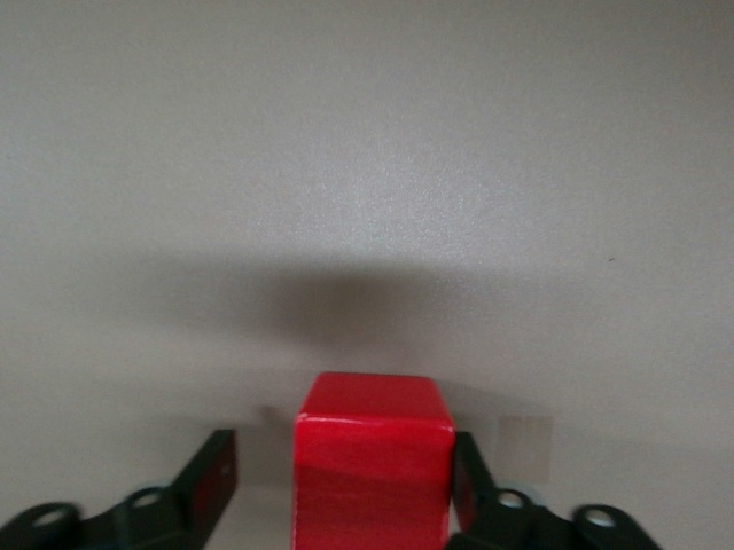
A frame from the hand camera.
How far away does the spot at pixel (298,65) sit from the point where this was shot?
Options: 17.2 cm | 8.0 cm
17.2 cm
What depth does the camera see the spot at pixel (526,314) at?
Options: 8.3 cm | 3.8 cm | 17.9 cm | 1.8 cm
17.9 cm
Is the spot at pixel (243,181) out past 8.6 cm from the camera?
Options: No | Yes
Yes
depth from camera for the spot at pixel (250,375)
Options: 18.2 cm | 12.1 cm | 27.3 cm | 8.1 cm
18.2 cm
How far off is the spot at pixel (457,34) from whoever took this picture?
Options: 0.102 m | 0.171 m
0.171 m
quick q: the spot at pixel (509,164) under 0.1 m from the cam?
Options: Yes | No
No
